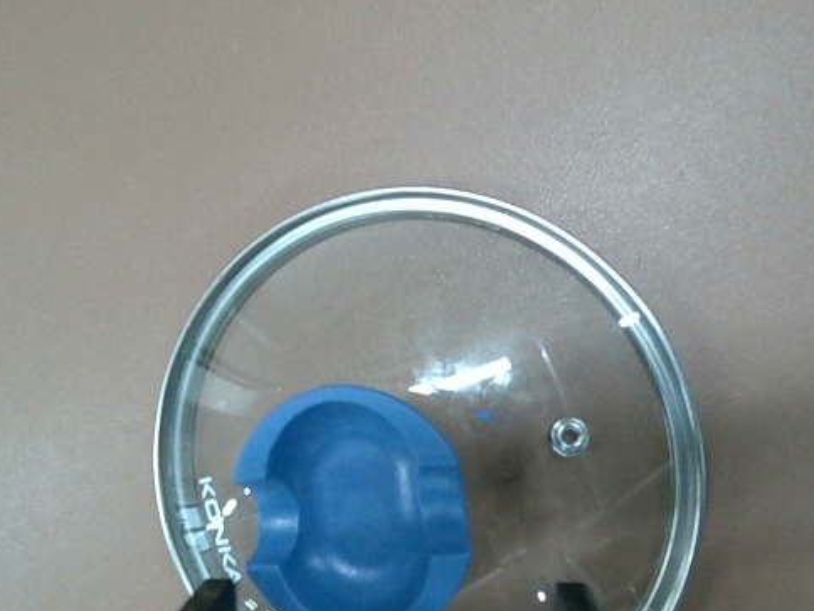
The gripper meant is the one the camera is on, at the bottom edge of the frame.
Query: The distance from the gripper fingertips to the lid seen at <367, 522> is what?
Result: 2.7 centimeters.
